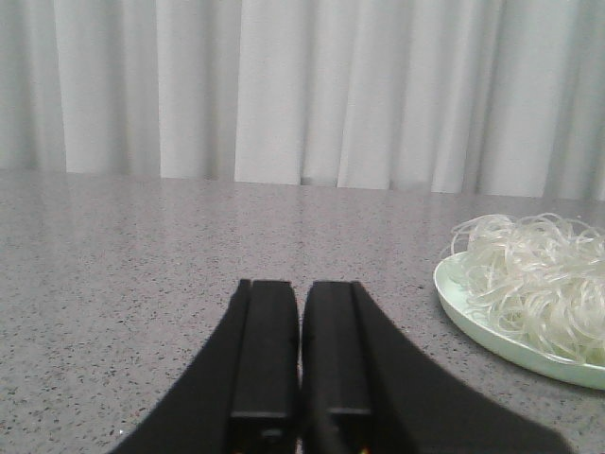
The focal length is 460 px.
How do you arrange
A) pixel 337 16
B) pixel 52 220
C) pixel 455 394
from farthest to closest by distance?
pixel 337 16
pixel 52 220
pixel 455 394

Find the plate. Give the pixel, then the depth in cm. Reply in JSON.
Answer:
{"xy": [472, 322], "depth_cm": 29.9}

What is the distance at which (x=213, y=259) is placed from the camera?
0.434 metres

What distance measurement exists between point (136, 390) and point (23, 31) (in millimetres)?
644

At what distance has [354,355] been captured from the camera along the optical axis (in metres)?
0.088

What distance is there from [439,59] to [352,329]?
0.662m

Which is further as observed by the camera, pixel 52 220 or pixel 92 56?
pixel 92 56

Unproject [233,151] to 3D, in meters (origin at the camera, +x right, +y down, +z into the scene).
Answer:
(-0.109, -0.086, 0.731)

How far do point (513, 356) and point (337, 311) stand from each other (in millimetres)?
223

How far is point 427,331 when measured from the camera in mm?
324

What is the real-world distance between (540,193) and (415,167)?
0.192 metres

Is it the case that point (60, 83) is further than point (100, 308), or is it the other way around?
point (60, 83)

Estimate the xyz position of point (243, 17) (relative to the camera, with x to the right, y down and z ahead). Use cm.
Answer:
(-8.4, -26.5, 65.6)

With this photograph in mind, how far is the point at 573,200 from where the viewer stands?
2.325 ft

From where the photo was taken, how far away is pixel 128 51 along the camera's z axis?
704mm

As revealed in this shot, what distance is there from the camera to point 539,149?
701 mm

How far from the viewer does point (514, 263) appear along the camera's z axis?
0.322 m

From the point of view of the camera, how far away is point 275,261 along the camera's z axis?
0.435m
